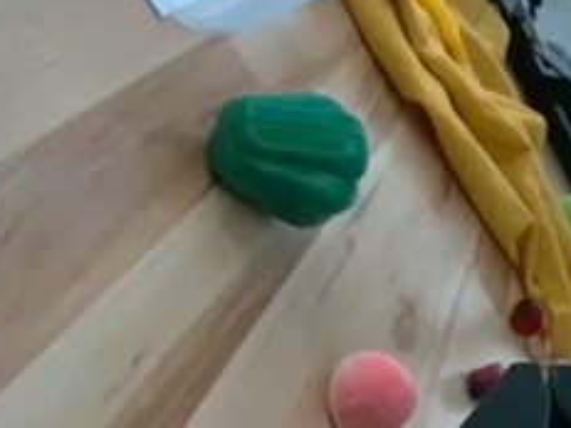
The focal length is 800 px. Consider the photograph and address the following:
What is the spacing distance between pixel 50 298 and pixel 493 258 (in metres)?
0.34

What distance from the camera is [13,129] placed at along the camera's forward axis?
242mm

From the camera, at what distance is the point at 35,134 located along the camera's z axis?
24.8cm

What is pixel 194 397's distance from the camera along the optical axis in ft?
0.84

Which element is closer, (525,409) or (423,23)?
(525,409)

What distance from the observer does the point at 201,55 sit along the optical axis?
326 millimetres

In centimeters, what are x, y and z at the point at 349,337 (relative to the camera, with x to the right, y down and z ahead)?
(2.7, 5.2, 33.7)

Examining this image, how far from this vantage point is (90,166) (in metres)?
0.26

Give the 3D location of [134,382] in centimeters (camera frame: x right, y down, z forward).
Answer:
(-4.1, 4.8, 24.1)

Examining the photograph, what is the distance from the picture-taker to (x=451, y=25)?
519mm

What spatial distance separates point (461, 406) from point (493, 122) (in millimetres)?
207

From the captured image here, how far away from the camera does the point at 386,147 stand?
1.428 ft

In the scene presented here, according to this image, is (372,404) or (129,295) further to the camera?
(372,404)

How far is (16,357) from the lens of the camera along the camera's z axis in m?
0.22

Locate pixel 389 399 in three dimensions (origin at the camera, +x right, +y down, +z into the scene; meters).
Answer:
(0.039, 0.070, 0.299)

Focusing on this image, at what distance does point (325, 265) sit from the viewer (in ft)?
1.13

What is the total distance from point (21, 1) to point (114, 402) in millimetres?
120

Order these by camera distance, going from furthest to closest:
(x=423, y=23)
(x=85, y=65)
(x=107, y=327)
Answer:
(x=423, y=23)
(x=85, y=65)
(x=107, y=327)

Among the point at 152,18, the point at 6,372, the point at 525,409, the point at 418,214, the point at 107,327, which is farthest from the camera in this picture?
the point at 418,214

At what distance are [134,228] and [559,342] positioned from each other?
356mm

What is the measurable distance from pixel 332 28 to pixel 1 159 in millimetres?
238

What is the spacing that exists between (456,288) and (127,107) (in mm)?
229

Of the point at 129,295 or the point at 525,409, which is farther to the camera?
the point at 129,295
